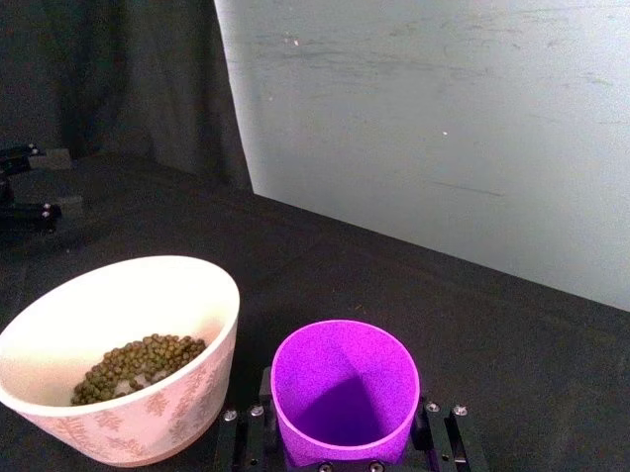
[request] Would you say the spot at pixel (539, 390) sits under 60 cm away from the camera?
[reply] yes
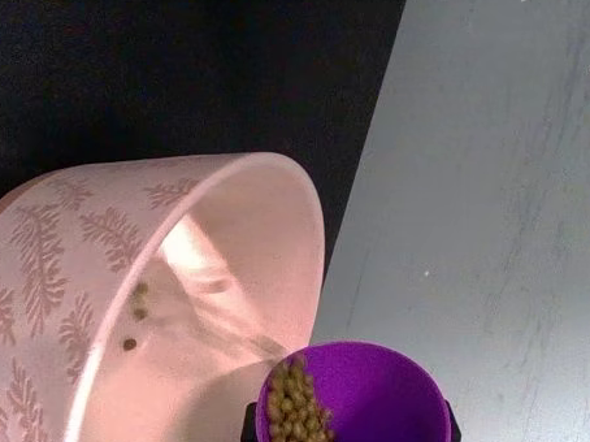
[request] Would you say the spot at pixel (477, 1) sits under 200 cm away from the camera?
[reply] yes
